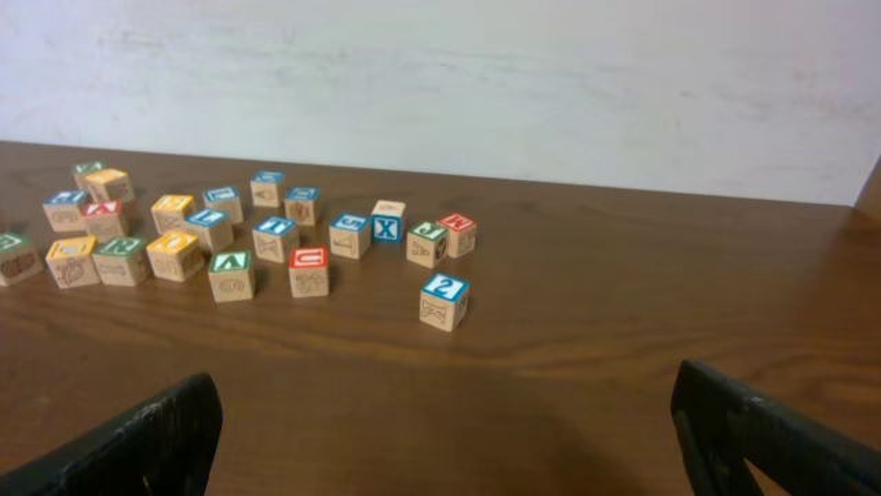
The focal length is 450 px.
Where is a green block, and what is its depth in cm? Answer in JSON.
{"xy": [234, 261], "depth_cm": 36.3}
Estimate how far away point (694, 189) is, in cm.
61.7
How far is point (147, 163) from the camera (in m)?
0.587
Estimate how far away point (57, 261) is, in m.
0.351
